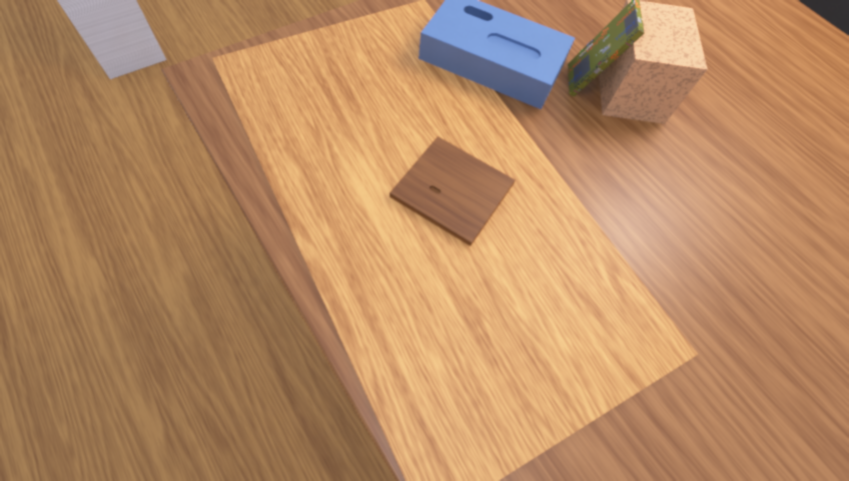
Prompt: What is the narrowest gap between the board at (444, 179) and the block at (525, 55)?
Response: 11cm

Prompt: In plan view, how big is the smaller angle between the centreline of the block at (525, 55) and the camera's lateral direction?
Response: 26 degrees

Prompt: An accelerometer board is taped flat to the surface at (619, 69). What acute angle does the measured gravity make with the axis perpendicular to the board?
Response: 90 degrees

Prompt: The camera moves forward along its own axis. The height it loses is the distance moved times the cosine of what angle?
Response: 28 degrees

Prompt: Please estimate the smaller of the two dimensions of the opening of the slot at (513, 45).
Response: 2cm

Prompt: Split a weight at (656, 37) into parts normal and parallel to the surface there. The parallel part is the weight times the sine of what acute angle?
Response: 0 degrees

